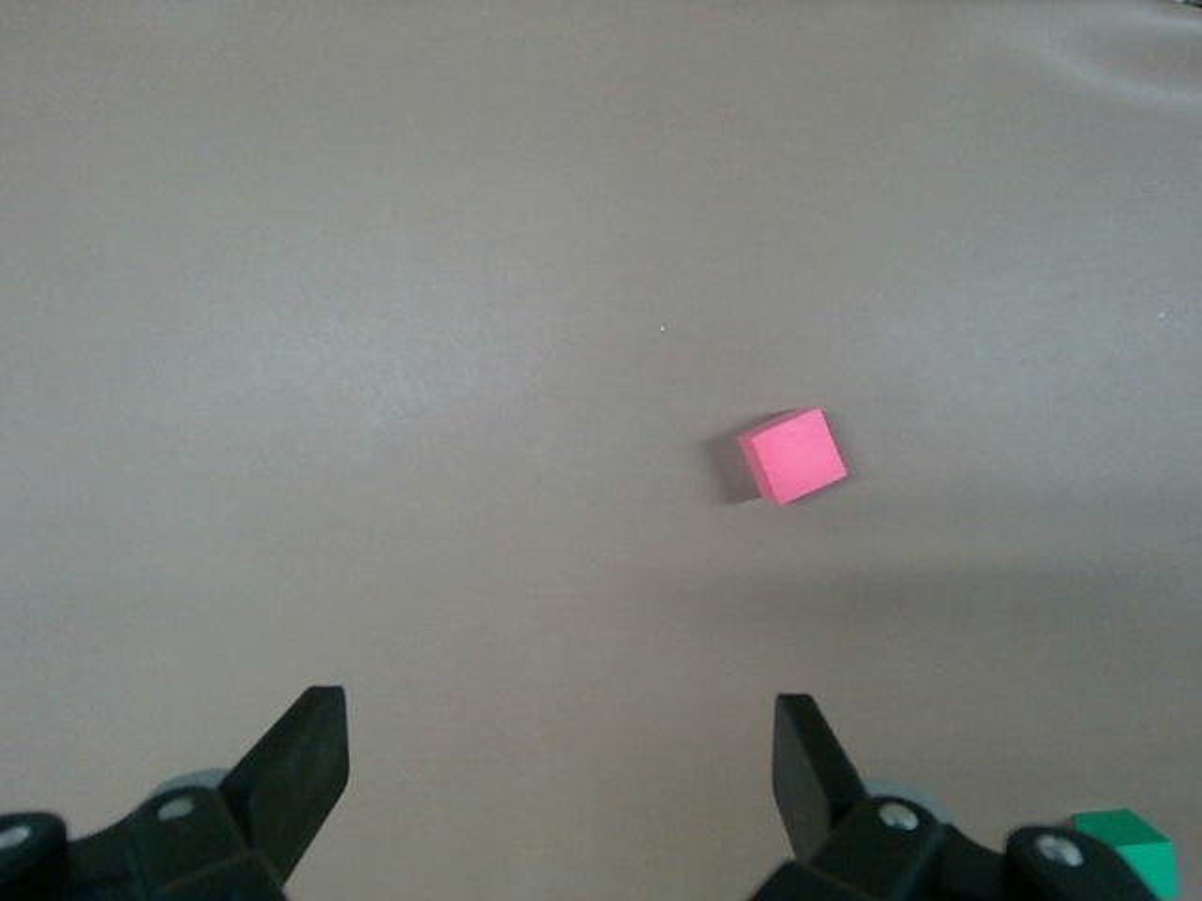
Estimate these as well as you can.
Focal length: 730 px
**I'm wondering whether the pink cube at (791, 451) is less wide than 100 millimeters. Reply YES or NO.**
YES

